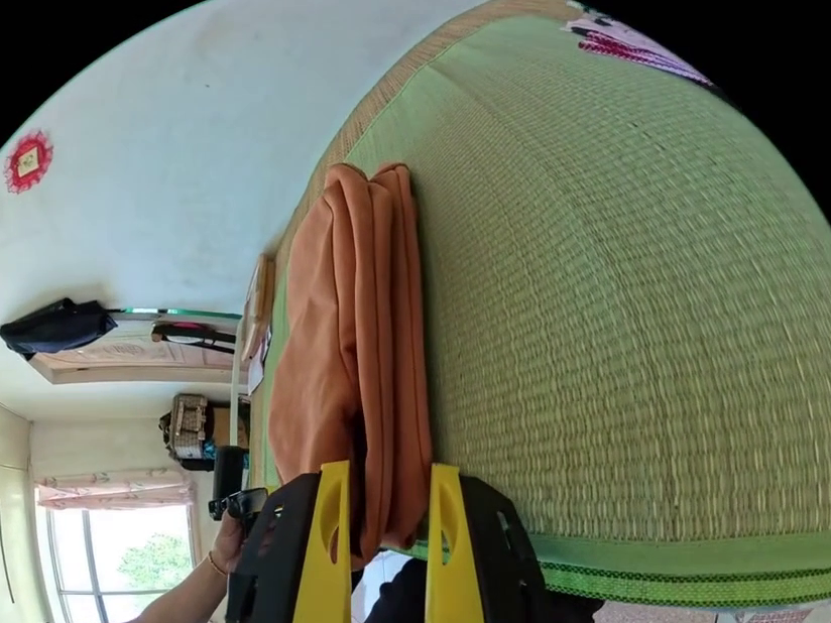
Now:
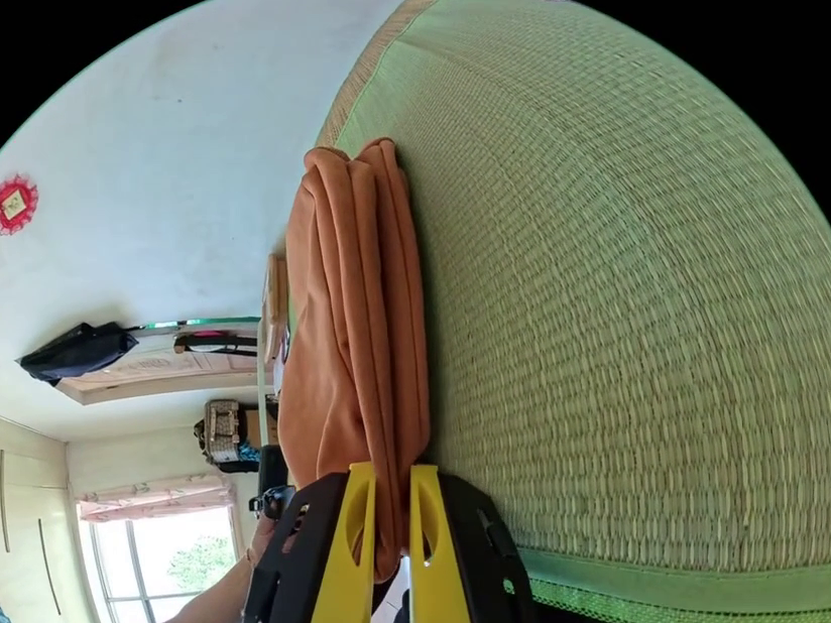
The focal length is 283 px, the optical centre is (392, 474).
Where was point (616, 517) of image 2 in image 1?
[574, 502]
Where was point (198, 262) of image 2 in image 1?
[189, 252]
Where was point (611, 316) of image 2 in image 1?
[577, 350]
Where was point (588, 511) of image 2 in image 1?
[552, 498]
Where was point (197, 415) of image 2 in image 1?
[164, 408]
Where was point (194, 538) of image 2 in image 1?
[148, 536]
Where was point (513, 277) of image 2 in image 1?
[503, 311]
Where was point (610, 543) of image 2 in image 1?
[570, 522]
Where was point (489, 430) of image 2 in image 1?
[472, 435]
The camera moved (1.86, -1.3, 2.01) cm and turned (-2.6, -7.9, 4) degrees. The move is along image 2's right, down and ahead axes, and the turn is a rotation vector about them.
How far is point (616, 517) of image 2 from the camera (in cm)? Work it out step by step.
In image 1: (574, 502)
Lens distortion: too large to triangulate
Depth by eye: about 7.7 cm
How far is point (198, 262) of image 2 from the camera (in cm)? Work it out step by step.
In image 1: (189, 252)
Lens distortion: too large to triangulate
Depth by eye: about 71.9 cm
